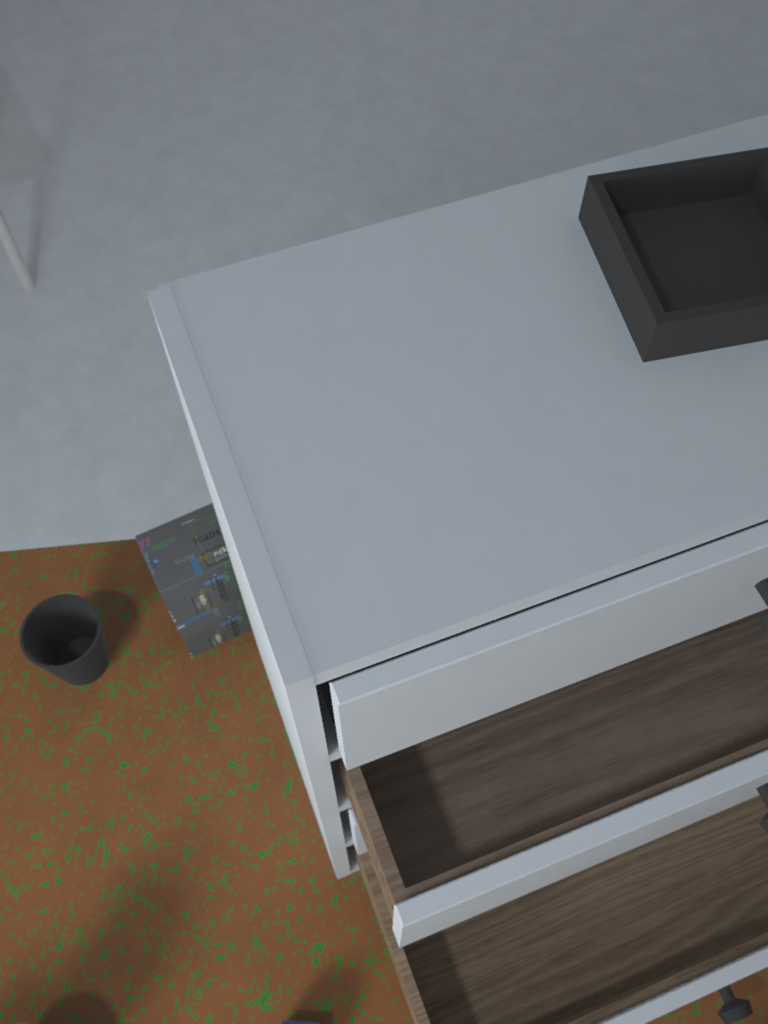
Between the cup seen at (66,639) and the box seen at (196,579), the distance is 215 mm.
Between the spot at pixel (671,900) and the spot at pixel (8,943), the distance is 597 mm.
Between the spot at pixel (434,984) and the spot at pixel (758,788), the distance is 382 mm.
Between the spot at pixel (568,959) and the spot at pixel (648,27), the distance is 2769 mm.
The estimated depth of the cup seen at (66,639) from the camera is 988 mm.
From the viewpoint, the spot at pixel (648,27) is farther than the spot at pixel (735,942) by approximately 1995 mm.
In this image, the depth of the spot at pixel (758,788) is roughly 594 mm.
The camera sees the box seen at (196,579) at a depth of 862 mm.
